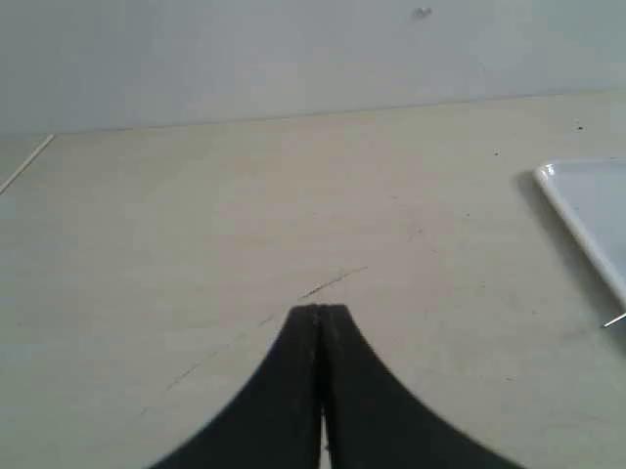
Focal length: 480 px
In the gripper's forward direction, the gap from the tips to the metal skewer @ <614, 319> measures 0.186m.
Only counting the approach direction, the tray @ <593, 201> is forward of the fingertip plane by 0.321m.
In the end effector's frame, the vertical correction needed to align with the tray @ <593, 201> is 0.075m down.
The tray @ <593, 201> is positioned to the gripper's right.
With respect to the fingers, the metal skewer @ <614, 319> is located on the right.
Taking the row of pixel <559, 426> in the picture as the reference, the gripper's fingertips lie above it.
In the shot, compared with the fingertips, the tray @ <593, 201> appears higher.
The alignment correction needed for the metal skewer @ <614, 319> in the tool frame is 0.206m right and 0.114m down.
